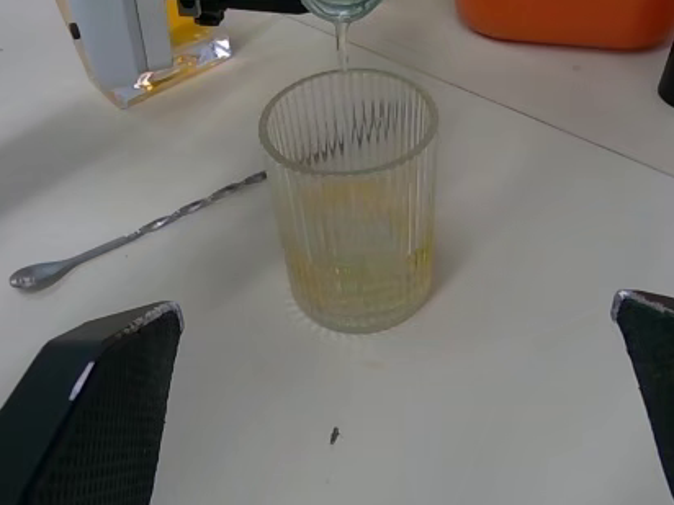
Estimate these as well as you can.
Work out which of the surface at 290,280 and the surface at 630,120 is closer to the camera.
surface at 290,280
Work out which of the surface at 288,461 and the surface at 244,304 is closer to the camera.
surface at 288,461
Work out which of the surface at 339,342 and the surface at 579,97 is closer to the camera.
surface at 339,342
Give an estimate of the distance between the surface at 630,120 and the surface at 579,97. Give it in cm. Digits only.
3.5
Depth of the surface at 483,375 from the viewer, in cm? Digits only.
27.4
